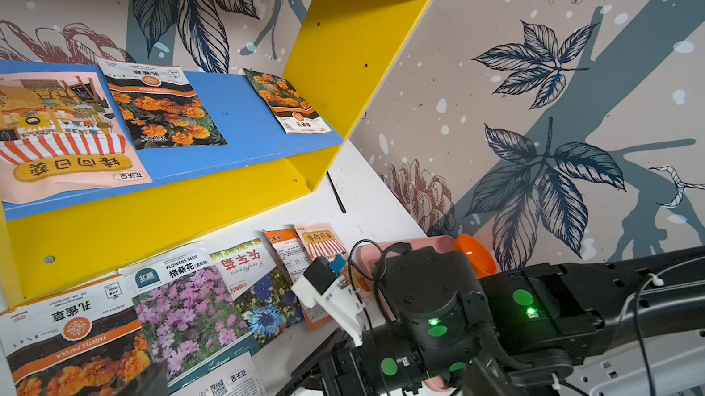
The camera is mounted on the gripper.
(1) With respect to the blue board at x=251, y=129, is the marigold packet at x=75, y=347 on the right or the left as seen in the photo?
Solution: Left
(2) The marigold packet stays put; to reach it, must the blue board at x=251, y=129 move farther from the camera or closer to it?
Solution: Closer
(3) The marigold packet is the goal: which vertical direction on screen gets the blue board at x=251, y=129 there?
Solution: Down
